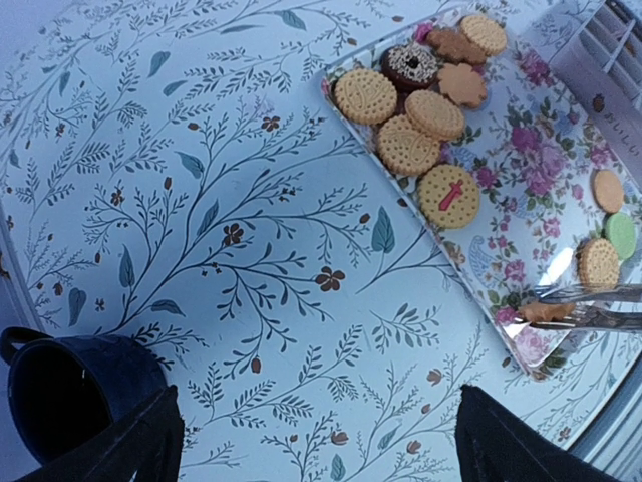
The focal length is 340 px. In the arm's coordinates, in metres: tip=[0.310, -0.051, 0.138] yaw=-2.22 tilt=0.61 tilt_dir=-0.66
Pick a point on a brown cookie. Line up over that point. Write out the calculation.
Brown cookie: at (451, 44)
Spot straight below the gripper: (318, 344)
Error right in the picture ≈ 0.118 m
Error up in the picture ≈ 0.241 m
Picture right, in the arm's axes = (cos(yaw), sin(yaw)) = (cos(-2.22), sin(-2.22)) = (-0.605, -0.797)
Picture up, in the arm's axes = (-sin(yaw), cos(yaw)) = (0.797, -0.605)
Move = error right * picture right + error up * picture up = 0.118 * (-0.605, -0.797) + 0.241 * (0.797, -0.605) = (0.121, -0.240) m
New position = tip + move = (0.310, -0.051) + (0.121, -0.240) = (0.431, -0.291) m
Length of the move = sqrt(0.121^2 + (-0.240)^2) = 0.269 m
Already lined up (within 0.02 m)? 0.269 >= 0.02, so no
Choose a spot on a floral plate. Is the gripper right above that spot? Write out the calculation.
Floral plate: at (532, 148)
Spot straight below the gripper: (318, 344)
Error right in the picture ≈ 0.185 m
Error up in the picture ≈ 0.150 m
Picture right, in the arm's axes = (cos(yaw), sin(yaw)) = (cos(-2.22), sin(-2.22)) = (-0.605, -0.797)
Picture up, in the arm's axes = (-sin(yaw), cos(yaw)) = (0.797, -0.605)
Move = error right * picture right + error up * picture up = 0.185 * (-0.605, -0.797) + 0.150 * (0.797, -0.605) = (0.008, -0.238) m
New position = tip + move = (0.310, -0.051) + (0.008, -0.238) = (0.318, -0.289) m
Length of the move = sqrt(0.008^2 + (-0.238)^2) = 0.238 m
Lined up (within 0.02 m)? 0.238 >= 0.02, so no
